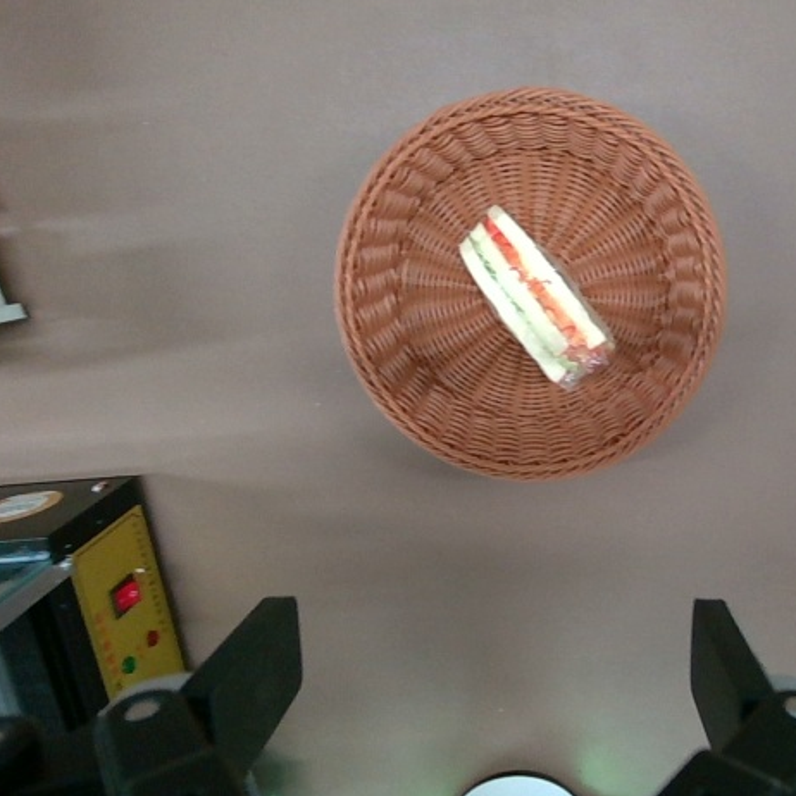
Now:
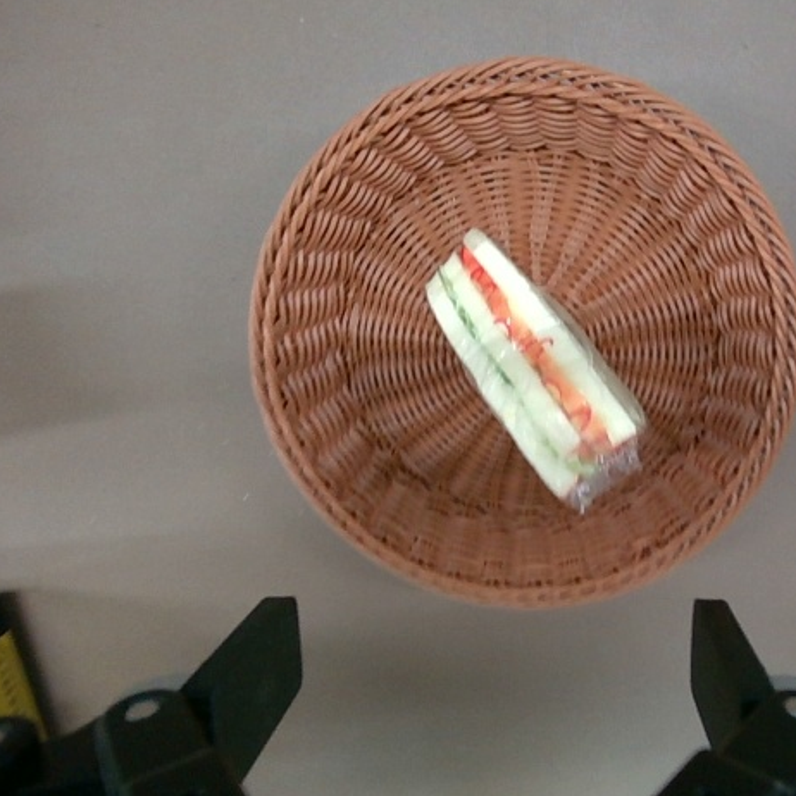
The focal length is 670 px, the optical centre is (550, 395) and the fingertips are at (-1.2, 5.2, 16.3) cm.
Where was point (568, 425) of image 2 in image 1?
[560, 335]
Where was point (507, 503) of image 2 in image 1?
[514, 408]
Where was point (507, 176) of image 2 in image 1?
[518, 168]
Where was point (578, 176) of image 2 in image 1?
[568, 169]
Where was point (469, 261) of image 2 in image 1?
[491, 227]
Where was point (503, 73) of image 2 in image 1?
[519, 98]
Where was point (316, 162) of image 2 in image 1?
[387, 156]
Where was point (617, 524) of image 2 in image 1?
[594, 423]
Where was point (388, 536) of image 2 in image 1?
[428, 427]
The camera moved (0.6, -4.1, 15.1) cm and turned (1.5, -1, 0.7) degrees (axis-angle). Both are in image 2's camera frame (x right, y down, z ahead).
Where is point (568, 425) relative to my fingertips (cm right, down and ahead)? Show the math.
In image 1: (560, 335)
Lens distortion: small
Corrected for the turn = (560, 335) rotated by (-1.5, 1, -0.7) degrees = (571, 352)
Disparity in y = 352 - 425 = -73 px
Pixels from centre = 352 - 395 = -43 px
Depth = (focal length * move down - pixels from centre * move ahead) / disparity = (670 * (-4.1) - (-43) * 15.1) / (-73) = (-2747 - (-649.3)) / (-73) = -2097.7 / (-73) = 28.7 cm
Right of the camera = (x - centre x) * depth / focal length = (568 - 550) * 28.7 / 670 = 0.8 cm
Down from the camera = (y - centre y) * depth / focal length = (425 - 395) * 28.7 / 670 = 1.3 cm
From the fingertips = (right, down, depth) - fingertips = (0.8, 1.3, 28.7) - (-1.2, 5.2, 16.3) = (2.0, -3.9, 12.4) cm
Between the fingers? no
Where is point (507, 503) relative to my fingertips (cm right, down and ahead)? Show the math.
In image 1: (514, 408)
Lens distortion: small
Corrected for the turn = (514, 408) rotated by (-1.5, 1, -0.7) degrees = (526, 426)
Disparity in y = 426 - 503 = -77 px
Pixels from centre = 426 - 395 = 31 px
Depth = (focal length * move down - pixels from centre * move ahead) / disparity = (670 * (-4.1) - 31 * 15.1) / (-77) = (-2747 - 468.1) / (-77) = -3215.1 / (-77) = 41.8 cm
Right of the camera = (x - centre x) * depth / focal length = (507 - 550) * 41.8 / 670 = -2.7 cm
Down from the camera = (y - centre y) * depth / focal length = (503 - 395) * 41.8 / 670 = 6.7 cm
From the fingertips = (right, down, depth) - fingertips = (-2.7, 6.7, 41.8) - (-1.2, 5.2, 16.3) = (-1.5, 1.5, 25.5) cm
Between the fingers? no
